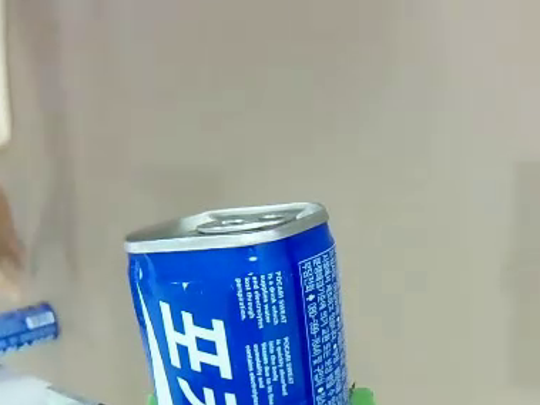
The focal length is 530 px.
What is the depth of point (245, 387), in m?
0.104
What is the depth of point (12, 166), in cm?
65.6
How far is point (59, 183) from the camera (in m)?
0.587
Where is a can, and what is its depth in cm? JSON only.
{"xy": [234, 287], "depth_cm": 10.0}
